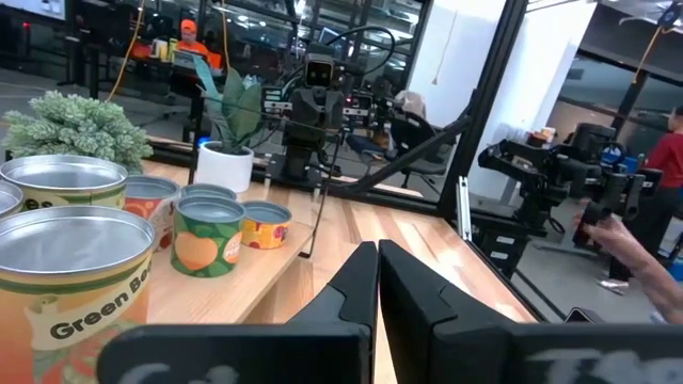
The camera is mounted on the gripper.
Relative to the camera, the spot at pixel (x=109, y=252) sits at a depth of 16.2 cm.
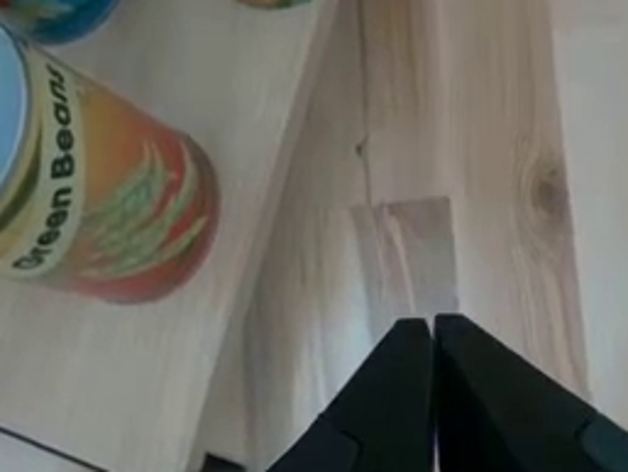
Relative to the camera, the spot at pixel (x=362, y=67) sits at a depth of 32.1 cm.
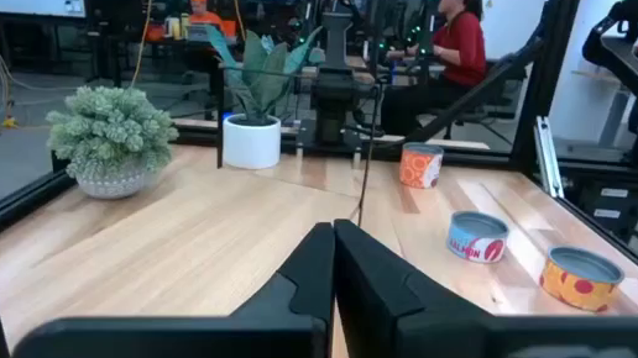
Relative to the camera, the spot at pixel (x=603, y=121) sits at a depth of 397.6 cm.
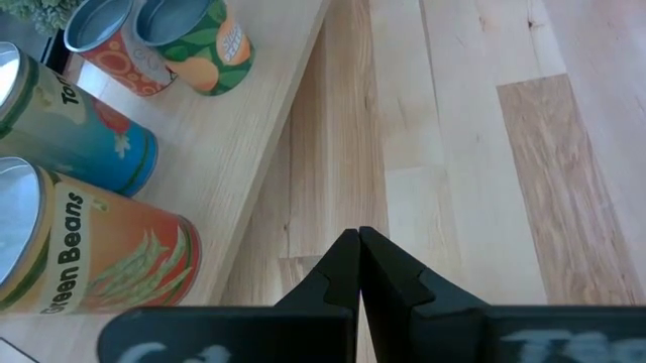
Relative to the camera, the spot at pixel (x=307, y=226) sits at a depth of 24.6 cm.
